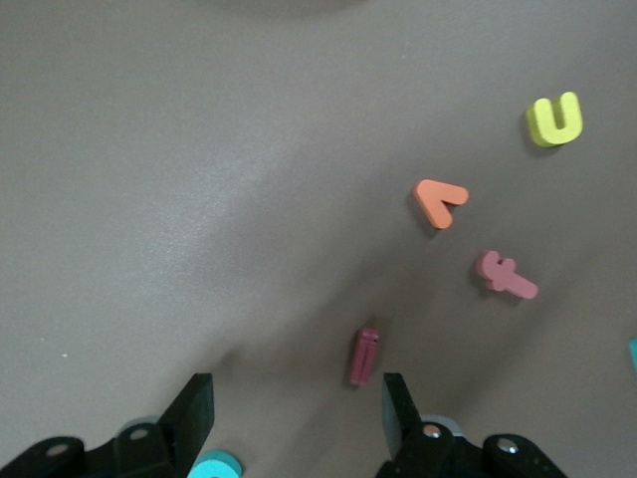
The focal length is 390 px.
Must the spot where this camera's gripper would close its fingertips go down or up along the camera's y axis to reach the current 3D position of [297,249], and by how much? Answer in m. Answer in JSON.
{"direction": "up", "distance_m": 0.059}

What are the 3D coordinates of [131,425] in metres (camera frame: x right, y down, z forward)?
(-0.055, 0.053, 0.112)

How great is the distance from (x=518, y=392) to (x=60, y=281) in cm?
23.2

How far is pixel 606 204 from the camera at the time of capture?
0.20 meters

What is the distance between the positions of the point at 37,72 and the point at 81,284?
98 millimetres

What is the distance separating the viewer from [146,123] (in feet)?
0.58

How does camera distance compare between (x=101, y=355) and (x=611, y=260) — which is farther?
(x=611, y=260)

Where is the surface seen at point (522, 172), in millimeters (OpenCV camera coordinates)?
(102, -36, 195)

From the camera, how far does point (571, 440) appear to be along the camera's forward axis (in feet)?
0.67

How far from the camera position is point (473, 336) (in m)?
0.20

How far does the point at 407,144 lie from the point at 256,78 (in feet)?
0.26

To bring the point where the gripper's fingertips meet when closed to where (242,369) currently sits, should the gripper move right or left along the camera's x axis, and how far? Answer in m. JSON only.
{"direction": "left", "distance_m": 0.028}

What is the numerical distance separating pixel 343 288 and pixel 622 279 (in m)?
0.15

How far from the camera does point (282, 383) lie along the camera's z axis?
0.19 m

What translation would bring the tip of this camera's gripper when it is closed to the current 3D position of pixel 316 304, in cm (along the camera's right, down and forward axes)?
(0.8, -3.3, 2.4)

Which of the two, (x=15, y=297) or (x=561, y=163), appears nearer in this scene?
(x=15, y=297)

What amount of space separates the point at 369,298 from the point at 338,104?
96mm

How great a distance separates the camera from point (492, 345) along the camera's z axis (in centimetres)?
19.7

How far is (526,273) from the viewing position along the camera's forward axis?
19.7 centimetres

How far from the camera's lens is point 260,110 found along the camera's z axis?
183mm

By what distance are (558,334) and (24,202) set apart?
0.884 feet

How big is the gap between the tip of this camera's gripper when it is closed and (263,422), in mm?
39

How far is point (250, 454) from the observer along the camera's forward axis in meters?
0.19

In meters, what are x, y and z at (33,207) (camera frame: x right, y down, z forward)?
(-0.132, -0.016, 0.175)

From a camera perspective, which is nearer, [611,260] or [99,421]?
[99,421]
